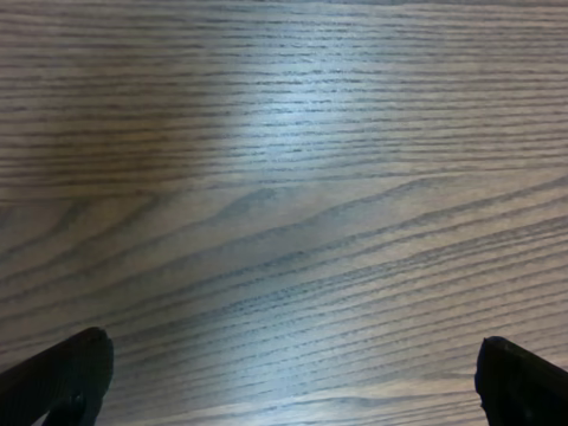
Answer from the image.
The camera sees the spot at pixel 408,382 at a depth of 22.5 cm.
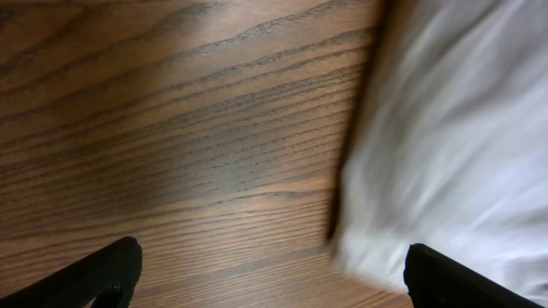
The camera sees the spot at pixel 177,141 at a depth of 17.0 cm.
